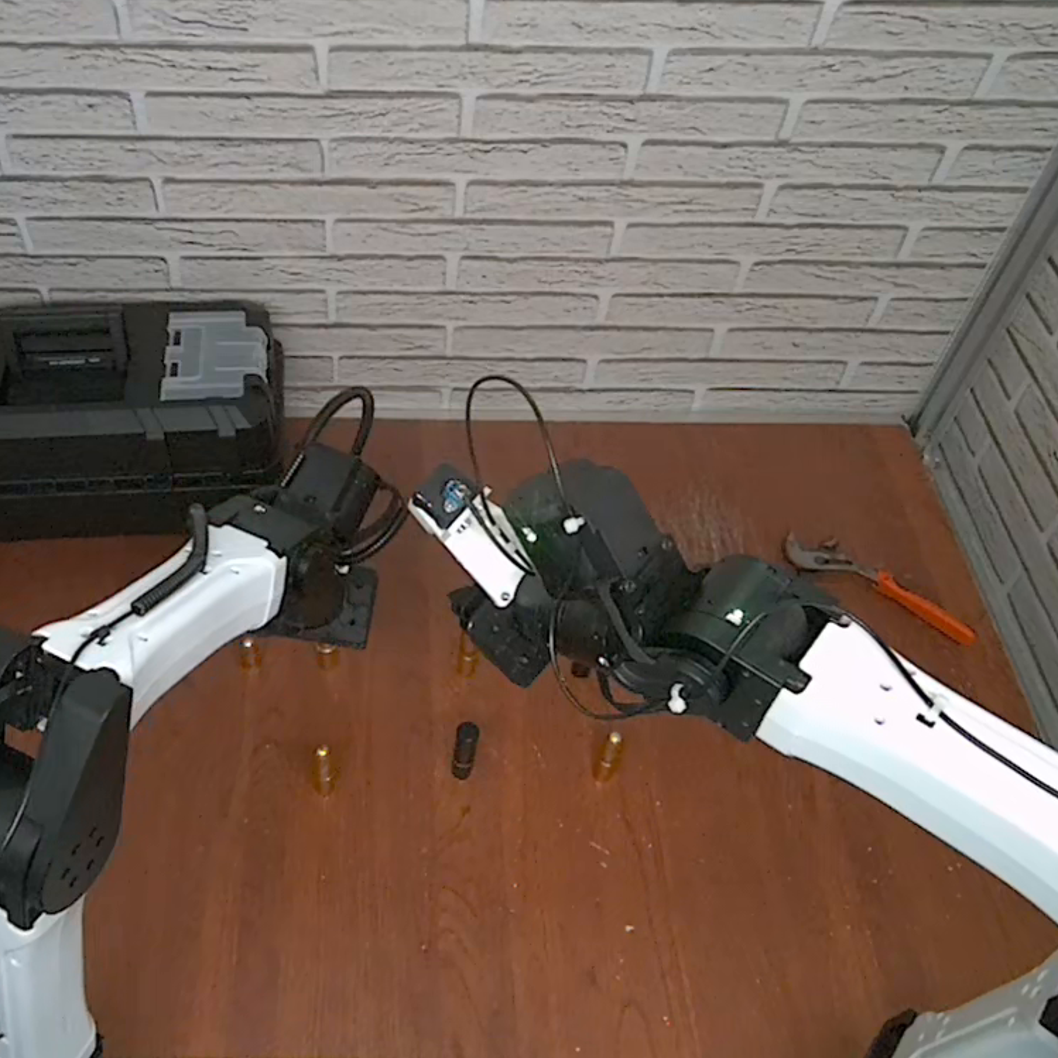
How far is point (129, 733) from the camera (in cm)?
51.3
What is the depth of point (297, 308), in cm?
115.7
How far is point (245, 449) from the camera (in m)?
1.010
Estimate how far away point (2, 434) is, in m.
0.987
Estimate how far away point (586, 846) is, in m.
0.906
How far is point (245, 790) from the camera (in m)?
0.937
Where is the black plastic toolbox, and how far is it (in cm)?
(81, 417), 98.3 cm
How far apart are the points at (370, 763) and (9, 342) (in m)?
0.544
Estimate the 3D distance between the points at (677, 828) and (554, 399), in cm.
54.9
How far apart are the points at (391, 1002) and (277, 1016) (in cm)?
9.2
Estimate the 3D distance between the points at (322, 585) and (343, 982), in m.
0.343
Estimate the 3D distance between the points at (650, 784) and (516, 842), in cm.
13.8
